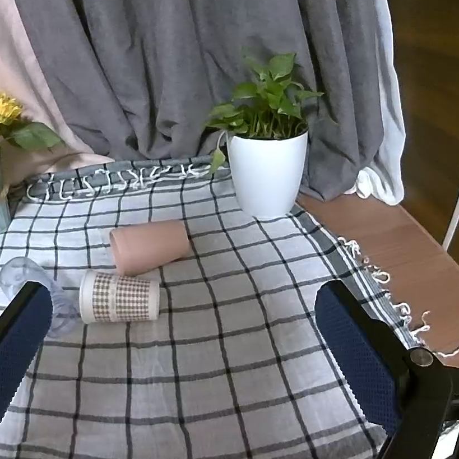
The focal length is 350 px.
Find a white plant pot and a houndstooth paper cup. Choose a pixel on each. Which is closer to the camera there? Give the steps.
White plant pot: at (267, 169), depth ≈ 54.7 cm
Houndstooth paper cup: at (108, 298), depth ≈ 40.0 cm
Compare the depths: 40.0 < 54.7
Answer: houndstooth paper cup
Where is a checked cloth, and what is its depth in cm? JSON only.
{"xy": [217, 407], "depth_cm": 31.3}
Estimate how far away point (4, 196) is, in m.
0.620
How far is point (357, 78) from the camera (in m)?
0.522
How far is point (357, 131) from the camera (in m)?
0.572
